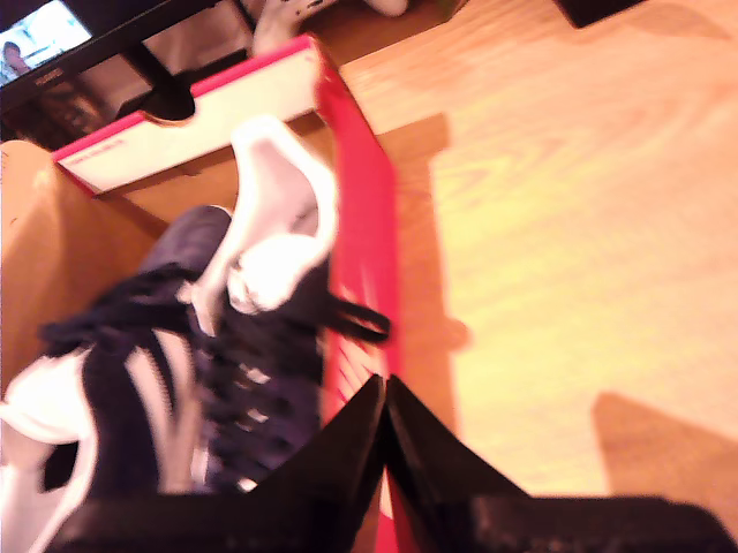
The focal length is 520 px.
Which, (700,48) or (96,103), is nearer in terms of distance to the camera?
(700,48)

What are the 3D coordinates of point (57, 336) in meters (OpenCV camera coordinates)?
(-0.166, 0.032, 0.275)

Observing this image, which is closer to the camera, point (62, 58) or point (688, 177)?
point (688, 177)

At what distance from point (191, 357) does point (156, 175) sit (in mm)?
159

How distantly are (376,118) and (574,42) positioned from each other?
0.153 meters

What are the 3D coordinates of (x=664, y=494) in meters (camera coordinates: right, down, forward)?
(0.113, 0.086, 0.207)

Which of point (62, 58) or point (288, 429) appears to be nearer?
point (288, 429)

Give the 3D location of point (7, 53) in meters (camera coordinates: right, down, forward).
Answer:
(-0.308, -0.187, 0.438)

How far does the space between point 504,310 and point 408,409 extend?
183 millimetres

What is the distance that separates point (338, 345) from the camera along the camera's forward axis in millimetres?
224

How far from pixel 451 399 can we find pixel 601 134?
18.3cm

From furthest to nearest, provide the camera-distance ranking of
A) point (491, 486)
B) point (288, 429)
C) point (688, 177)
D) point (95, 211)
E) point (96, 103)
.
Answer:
point (96, 103), point (95, 211), point (688, 177), point (288, 429), point (491, 486)

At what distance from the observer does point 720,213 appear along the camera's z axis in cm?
25.8

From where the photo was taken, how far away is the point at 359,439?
0.095 metres

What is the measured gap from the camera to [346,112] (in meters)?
0.313

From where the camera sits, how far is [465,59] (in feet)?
1.355

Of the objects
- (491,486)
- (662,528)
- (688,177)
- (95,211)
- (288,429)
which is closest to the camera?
(662,528)

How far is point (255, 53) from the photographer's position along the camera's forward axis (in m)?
0.514

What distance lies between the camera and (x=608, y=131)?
314 mm

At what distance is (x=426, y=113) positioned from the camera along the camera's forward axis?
39.8 cm

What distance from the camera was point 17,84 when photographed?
18.13 inches

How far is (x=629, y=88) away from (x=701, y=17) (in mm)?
69

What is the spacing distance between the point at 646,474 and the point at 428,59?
0.347m
